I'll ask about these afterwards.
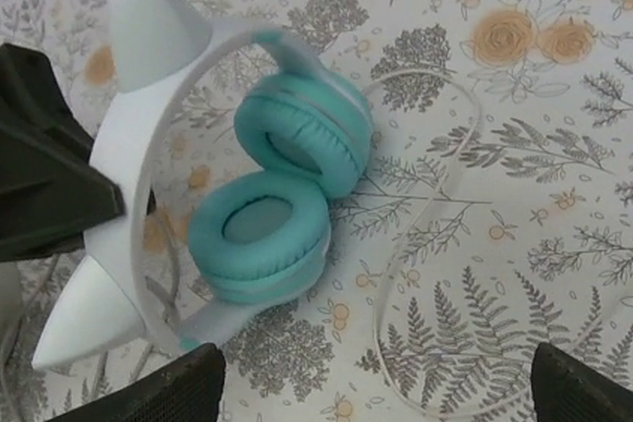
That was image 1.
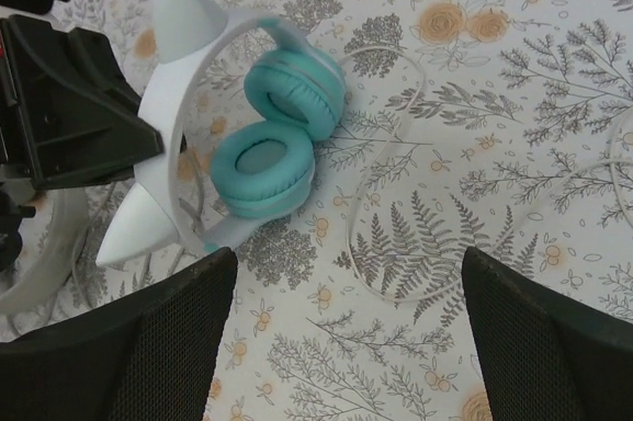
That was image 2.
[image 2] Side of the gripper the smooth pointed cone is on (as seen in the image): left
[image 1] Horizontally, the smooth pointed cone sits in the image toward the left.
